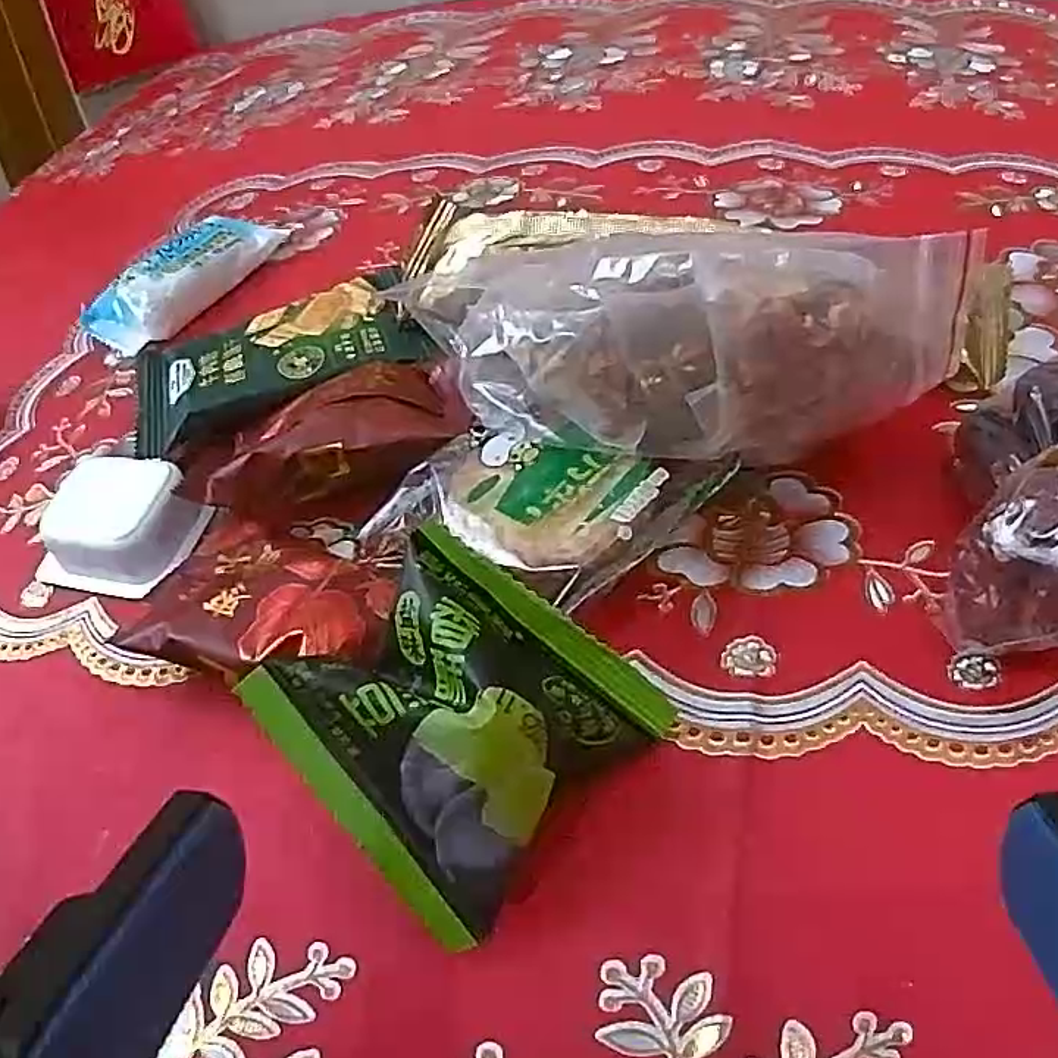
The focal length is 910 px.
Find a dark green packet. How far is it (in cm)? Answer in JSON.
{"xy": [440, 757], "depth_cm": 14.6}
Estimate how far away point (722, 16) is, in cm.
48.9
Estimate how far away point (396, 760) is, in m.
0.148
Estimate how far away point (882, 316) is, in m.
0.170
